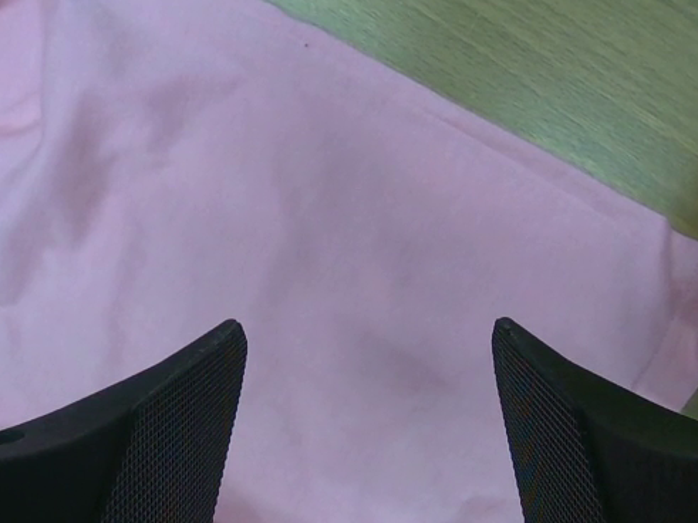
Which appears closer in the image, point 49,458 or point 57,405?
point 49,458

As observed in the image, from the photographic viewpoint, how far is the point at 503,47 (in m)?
0.202

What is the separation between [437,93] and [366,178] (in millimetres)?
42

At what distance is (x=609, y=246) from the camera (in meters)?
0.206

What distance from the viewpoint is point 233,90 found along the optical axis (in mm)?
220

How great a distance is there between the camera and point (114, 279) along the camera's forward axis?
0.797 feet

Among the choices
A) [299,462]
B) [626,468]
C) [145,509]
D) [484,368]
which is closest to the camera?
[626,468]

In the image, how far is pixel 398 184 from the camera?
216mm

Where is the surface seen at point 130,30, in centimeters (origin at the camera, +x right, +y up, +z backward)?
(-8.5, 9.0, -22.2)

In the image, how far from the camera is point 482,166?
210mm

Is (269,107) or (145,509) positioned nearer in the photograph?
(145,509)

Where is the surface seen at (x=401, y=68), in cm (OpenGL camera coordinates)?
(2.0, 7.3, -20.9)

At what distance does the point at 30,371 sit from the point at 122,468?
20.3cm

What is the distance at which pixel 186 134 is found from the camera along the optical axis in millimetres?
226

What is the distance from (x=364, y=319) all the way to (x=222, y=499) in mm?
107

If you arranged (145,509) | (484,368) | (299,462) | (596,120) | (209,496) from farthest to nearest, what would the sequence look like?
(299,462) → (484,368) → (596,120) → (209,496) → (145,509)

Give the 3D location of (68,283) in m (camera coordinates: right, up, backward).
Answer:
(-0.120, -0.009, -0.247)

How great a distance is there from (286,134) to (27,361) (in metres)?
0.156

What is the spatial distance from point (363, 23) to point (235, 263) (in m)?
0.107

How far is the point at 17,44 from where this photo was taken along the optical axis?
23.1cm

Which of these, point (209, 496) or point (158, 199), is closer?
point (209, 496)

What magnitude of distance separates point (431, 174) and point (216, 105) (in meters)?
0.088

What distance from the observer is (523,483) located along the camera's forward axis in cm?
11.9
